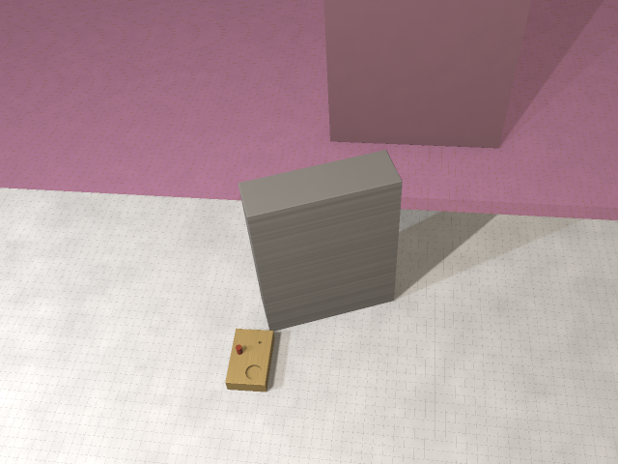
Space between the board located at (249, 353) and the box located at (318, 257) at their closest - 0.8 centimetres
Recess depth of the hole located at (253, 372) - 0.4 centimetres
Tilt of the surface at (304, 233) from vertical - 0 degrees
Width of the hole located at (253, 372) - 2.1 centimetres
